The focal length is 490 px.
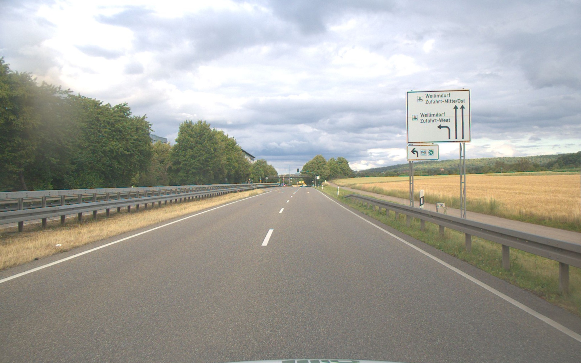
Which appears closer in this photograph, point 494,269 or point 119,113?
point 494,269

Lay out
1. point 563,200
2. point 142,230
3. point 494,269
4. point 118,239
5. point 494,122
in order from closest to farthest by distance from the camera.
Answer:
1. point 494,269
2. point 118,239
3. point 142,230
4. point 494,122
5. point 563,200

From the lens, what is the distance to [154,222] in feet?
54.9

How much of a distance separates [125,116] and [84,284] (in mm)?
50360

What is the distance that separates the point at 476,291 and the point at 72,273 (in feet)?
20.4

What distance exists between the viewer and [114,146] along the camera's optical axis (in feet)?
165

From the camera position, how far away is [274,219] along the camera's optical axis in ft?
62.7

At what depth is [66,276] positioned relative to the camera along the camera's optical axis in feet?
25.0

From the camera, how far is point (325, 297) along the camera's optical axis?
6544 millimetres

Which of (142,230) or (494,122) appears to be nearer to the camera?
(142,230)

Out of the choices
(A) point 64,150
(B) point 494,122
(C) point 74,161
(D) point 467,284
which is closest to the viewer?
(D) point 467,284

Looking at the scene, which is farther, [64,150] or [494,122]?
[64,150]

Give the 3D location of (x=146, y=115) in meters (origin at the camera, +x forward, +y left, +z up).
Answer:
(55.41, 16.90, 6.79)

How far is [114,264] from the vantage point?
860 cm

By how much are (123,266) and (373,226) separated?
385 inches

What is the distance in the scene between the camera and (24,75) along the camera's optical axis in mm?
33396

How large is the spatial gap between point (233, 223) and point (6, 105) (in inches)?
845

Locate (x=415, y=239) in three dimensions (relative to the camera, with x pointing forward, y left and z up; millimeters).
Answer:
(12898, -3177, -1520)

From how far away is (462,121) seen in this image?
63.2ft

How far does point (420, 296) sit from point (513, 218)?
24.4m

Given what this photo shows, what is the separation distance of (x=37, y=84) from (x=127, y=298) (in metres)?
34.8

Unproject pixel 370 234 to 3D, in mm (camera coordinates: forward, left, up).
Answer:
(13743, -2128, -1513)

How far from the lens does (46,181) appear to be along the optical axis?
3886 centimetres
